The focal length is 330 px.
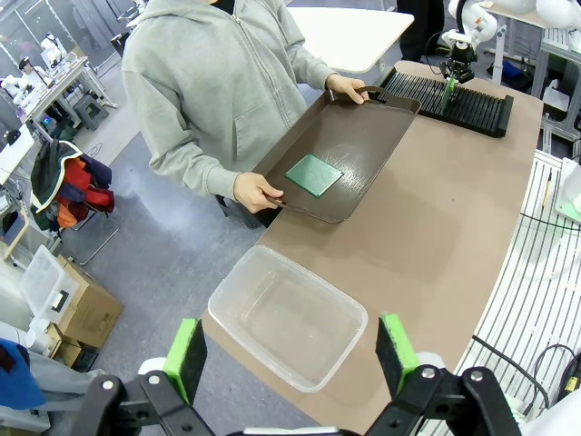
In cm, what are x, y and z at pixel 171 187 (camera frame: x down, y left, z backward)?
(-27.9, 96.8, -251.0)

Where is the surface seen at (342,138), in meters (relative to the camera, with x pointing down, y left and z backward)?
(-0.203, -0.125, -0.769)

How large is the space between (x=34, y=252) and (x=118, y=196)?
1.059 m

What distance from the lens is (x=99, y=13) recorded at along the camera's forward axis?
14.976 ft

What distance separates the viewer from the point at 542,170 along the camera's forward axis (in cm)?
87.4

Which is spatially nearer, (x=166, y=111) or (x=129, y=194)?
(x=166, y=111)

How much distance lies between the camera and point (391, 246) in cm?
77.4

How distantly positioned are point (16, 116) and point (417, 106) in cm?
461.2

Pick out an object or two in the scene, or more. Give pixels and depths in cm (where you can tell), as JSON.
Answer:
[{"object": "dark brown tray", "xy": [363, 127], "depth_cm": 76.8}, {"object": "clear box", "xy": [289, 316]}]

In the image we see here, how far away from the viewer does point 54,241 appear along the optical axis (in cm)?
260.2

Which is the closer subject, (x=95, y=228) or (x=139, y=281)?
(x=139, y=281)

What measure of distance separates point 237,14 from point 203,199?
1.769 m

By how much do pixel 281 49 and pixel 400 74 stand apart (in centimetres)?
53.2

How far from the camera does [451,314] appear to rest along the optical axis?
0.644 m

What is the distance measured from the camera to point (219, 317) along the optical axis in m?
0.710

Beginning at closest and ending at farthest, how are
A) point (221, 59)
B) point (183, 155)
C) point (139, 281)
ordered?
point (221, 59) → point (183, 155) → point (139, 281)

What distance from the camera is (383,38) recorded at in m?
1.278

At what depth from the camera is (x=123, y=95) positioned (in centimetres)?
392.6
